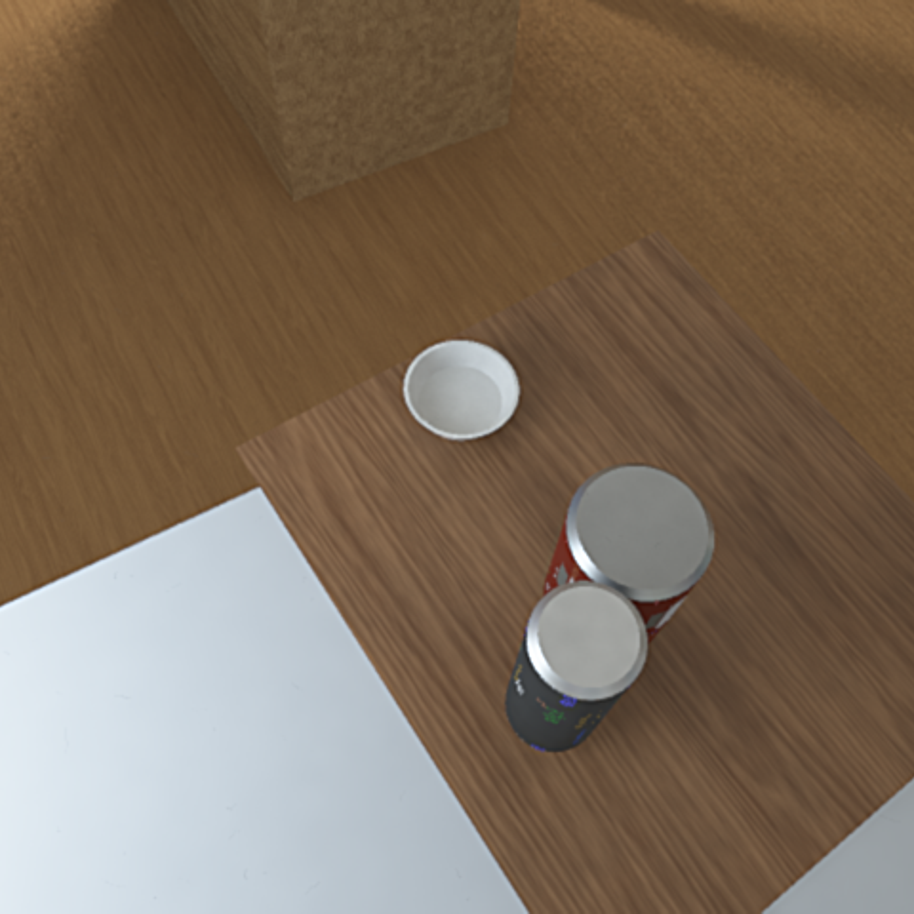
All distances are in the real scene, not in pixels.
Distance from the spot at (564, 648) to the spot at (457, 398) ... 24.3 centimetres
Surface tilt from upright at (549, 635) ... 90°
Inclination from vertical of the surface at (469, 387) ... 90°
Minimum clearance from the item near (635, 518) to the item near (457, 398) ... 8.5 centimetres
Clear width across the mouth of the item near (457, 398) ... 6.8 centimetres
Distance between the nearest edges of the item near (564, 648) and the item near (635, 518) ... 0.8 centimetres
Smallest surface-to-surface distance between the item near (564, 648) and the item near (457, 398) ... 13.9 centimetres
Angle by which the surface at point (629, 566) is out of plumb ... 90°
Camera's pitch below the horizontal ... 62°
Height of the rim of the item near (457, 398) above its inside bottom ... 1.6 centimetres
